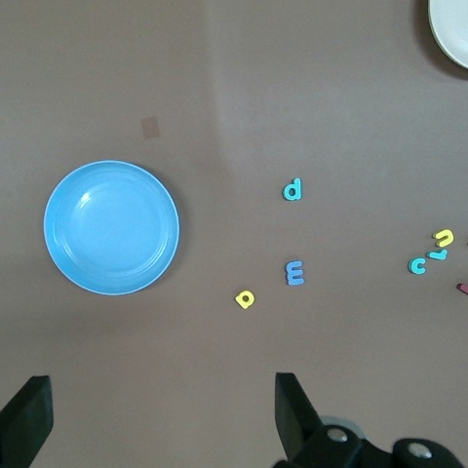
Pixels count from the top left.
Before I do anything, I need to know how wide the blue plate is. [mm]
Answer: 198 mm or so.
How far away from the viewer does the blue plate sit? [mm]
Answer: Estimated at 572 mm.
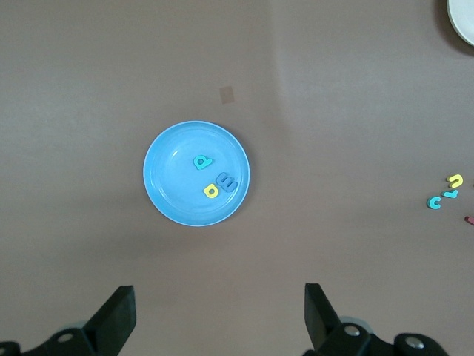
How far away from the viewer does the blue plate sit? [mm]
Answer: Estimated at 553 mm.
